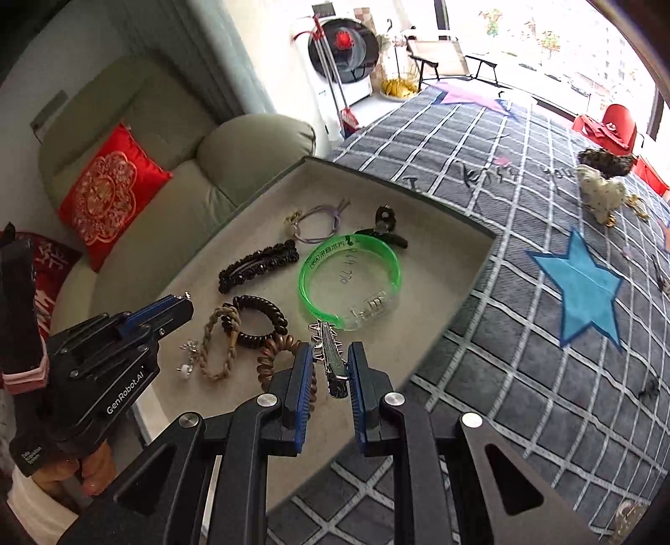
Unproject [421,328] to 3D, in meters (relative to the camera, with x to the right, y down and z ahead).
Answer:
(0.064, 0.029, 0.166)

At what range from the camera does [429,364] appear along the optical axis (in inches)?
6.16

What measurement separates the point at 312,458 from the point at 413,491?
0.124 metres

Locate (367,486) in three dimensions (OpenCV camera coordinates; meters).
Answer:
(0.025, 0.126, 0.126)

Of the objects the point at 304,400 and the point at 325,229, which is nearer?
the point at 304,400

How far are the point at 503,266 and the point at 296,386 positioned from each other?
0.185m

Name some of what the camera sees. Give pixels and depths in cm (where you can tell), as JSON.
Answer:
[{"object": "braided tie", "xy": [218, 344]}, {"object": "cream scrunchie", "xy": [601, 195]}, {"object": "dark clip", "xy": [649, 390]}, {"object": "green bangle", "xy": [350, 281]}, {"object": "black beaded clip", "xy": [258, 264], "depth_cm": 22.1}, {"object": "purple hair tie", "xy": [320, 222]}]

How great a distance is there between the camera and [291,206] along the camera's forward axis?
25.8cm

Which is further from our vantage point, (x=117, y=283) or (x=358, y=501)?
(x=117, y=283)

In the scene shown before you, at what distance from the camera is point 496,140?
254mm

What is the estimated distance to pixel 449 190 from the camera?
0.741 feet

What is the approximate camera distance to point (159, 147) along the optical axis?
26.54 inches

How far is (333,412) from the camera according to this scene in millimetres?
154

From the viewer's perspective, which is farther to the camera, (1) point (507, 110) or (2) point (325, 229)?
(1) point (507, 110)

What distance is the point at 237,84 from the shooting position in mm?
613

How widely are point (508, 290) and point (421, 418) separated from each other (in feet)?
0.500

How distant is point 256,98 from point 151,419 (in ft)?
3.016

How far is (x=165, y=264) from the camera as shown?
0.452 metres
